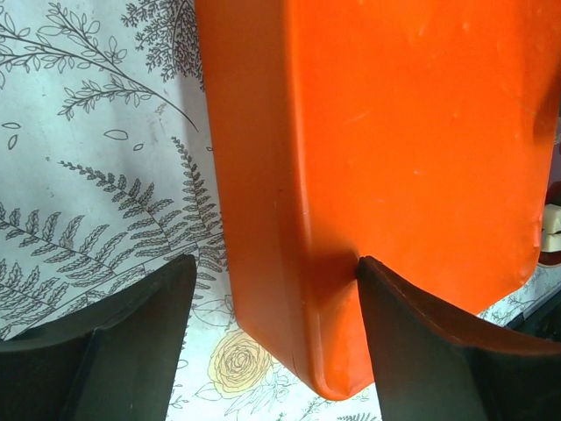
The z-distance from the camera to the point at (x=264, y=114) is 5.1 inches.
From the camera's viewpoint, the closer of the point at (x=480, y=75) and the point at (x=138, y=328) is the point at (x=138, y=328).
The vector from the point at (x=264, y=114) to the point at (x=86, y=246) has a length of 3.4 inches.
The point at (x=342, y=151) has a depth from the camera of 5.2 inches.
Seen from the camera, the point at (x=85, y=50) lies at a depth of 5.3 inches.
